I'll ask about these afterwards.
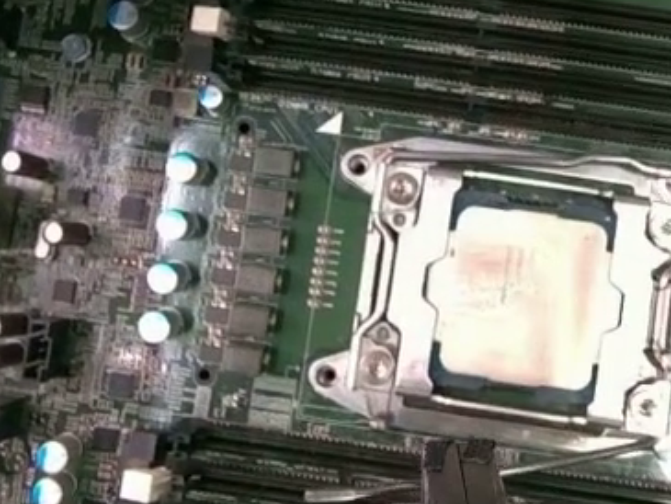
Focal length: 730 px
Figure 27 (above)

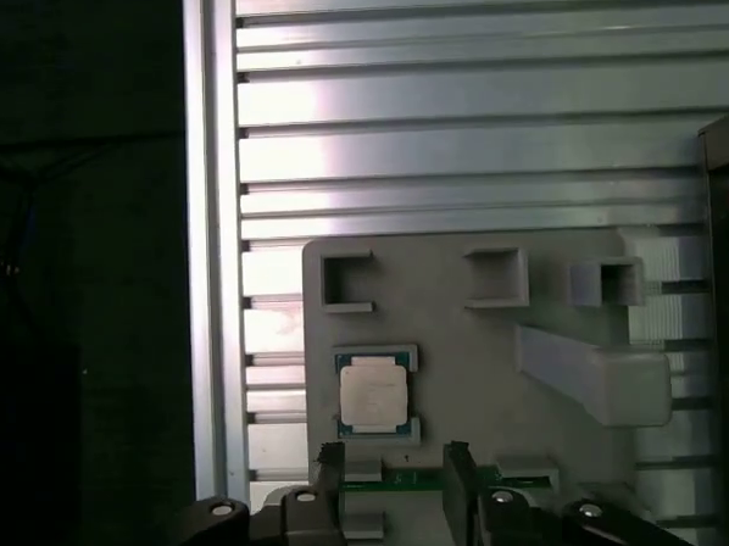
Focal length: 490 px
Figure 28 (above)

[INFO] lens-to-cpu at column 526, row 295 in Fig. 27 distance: 0.184 meters
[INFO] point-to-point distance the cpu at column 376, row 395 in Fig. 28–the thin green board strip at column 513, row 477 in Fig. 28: 0.099 meters
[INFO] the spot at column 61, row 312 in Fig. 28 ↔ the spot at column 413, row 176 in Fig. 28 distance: 1.151 meters
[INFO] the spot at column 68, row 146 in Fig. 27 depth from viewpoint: 0.206 meters
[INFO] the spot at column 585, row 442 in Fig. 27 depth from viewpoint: 0.187 meters
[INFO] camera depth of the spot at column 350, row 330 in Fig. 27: 0.197 meters
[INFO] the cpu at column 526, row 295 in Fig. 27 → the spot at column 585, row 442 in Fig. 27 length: 0.041 meters
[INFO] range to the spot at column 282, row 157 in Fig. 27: 0.192 meters
